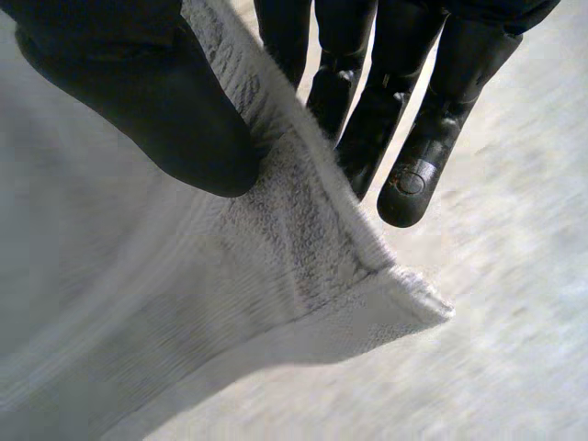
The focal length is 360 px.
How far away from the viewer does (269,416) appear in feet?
1.739

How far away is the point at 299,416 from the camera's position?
21.19 inches

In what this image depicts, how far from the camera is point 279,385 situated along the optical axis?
21.20 inches

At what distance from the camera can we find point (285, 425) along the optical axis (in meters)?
0.533

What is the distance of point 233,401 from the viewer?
1.705 feet

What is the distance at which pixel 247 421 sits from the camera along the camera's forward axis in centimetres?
51.9
